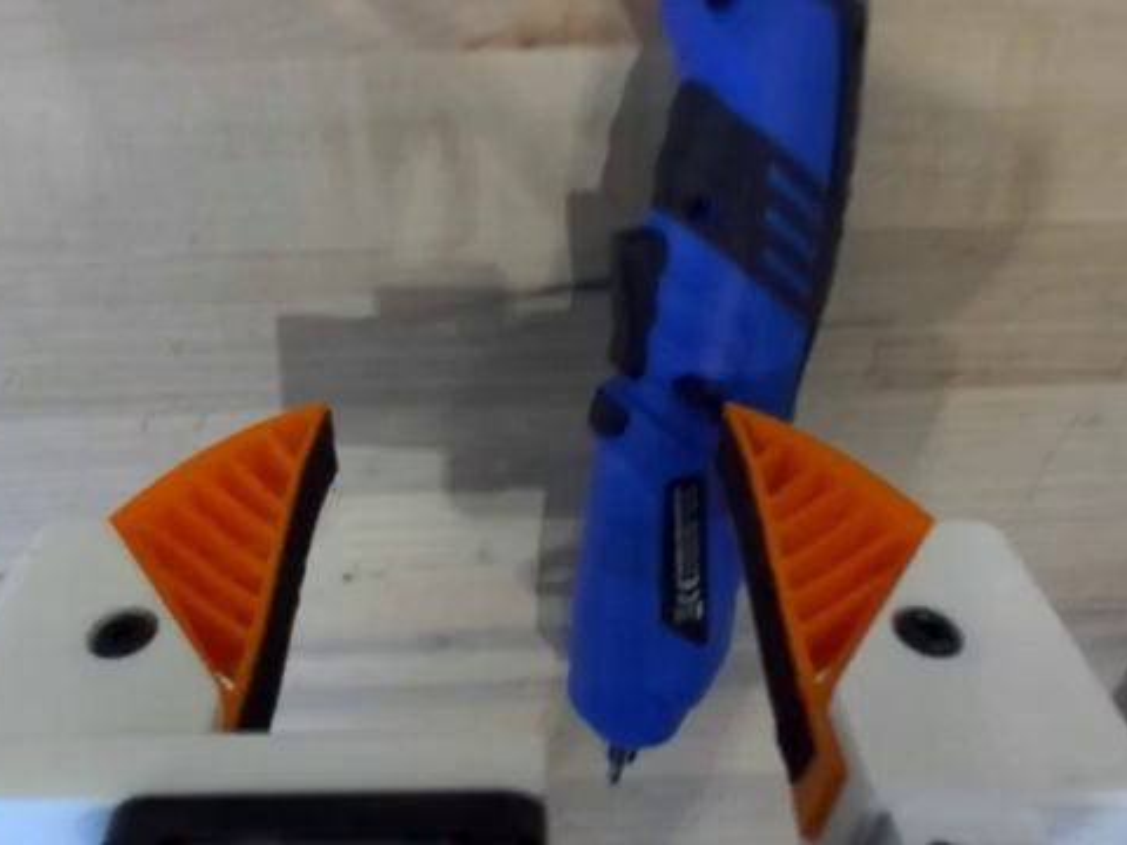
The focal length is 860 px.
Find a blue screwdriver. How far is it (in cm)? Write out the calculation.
Location: (717, 374)
Opposite edges: (614, 366), (794, 400)
Apparent span = sqrt((794 - 614)**2 + (400 - 366)**2) = 183 px
Actual span ~ 4.3 cm
Depth = focal length * actual span / apparent span = 860 * 4.3 / 183 = 20.2 cm
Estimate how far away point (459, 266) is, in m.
0.23
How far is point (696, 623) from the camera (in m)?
0.21
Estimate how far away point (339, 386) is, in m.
0.24
